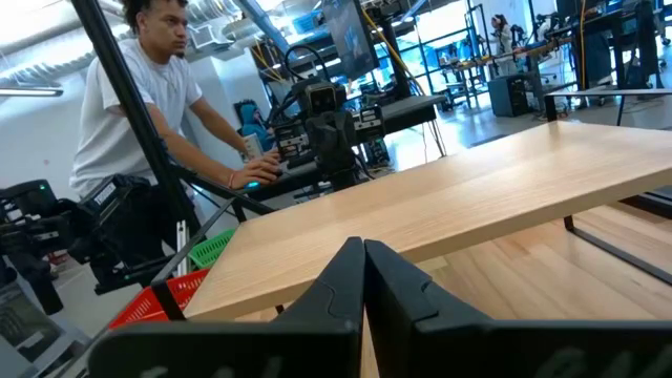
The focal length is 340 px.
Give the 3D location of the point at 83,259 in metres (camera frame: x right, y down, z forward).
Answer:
(-0.567, 0.157, 0.767)

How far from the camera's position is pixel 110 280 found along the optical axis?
80.4 centimetres

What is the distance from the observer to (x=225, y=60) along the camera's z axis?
4.189 meters

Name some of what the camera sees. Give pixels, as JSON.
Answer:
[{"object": "person", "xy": [118, 142]}]

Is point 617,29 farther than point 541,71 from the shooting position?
No

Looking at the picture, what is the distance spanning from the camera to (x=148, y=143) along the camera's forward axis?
68.7 cm

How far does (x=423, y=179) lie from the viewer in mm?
367

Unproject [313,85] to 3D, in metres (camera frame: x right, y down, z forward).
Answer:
(-0.033, -0.179, 0.578)

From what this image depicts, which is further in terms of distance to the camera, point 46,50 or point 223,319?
point 46,50

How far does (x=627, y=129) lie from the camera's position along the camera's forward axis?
318 mm

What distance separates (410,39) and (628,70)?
2182 mm

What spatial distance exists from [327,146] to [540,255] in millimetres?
330

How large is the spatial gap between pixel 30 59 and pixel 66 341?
4.178 meters

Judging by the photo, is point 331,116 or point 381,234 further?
point 331,116

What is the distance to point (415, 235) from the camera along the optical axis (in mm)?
253

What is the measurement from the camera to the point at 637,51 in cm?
304.6

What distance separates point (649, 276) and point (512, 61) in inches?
182.54

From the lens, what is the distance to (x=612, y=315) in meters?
0.300
